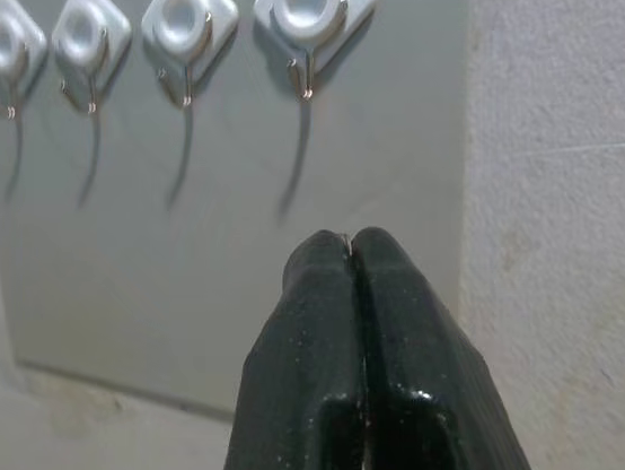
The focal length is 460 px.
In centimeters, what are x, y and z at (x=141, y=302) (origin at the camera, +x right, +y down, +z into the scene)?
(-9.3, 3.6, 24.8)

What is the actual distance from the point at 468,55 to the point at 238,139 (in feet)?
0.339

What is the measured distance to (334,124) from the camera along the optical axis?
0.619 feet

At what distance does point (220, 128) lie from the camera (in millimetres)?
210

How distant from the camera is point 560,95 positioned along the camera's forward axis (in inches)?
6.14

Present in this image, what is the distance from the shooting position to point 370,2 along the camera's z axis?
169 mm

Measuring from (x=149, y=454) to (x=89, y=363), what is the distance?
6.5 centimetres

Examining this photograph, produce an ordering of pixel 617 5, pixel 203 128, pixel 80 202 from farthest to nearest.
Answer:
1. pixel 80 202
2. pixel 203 128
3. pixel 617 5

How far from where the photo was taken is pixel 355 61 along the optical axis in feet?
0.587

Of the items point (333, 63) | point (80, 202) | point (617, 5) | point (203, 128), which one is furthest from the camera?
point (80, 202)

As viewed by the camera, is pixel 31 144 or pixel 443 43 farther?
pixel 31 144

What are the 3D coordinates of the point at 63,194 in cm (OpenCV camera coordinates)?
(-14.3, -2.3, 25.9)

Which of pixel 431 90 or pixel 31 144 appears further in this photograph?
pixel 31 144

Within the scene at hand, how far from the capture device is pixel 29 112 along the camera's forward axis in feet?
0.835

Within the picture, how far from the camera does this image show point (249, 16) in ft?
0.628

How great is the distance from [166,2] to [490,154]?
6.01 inches

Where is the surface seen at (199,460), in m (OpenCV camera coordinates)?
(-0.063, 0.124, 0.252)

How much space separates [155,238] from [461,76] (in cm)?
16.7

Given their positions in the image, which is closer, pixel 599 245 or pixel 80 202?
pixel 599 245

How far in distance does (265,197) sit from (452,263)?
8.7 centimetres

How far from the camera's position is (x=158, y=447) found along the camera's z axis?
0.263m

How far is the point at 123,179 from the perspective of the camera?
9.44 inches

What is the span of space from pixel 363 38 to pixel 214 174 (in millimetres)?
92
